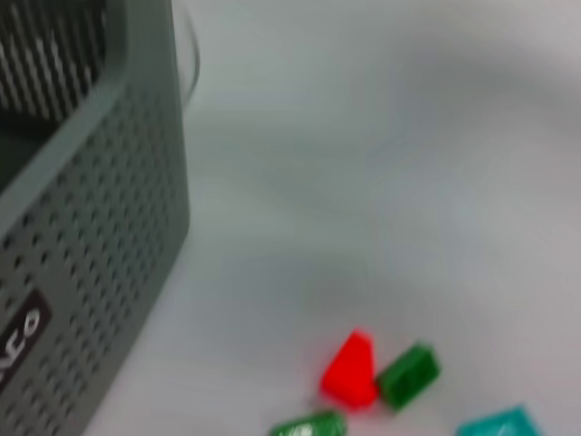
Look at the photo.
the green block at [407, 377] real width: 1.8 centimeters
width of the red block at [348, 380]: 2.0 centimeters
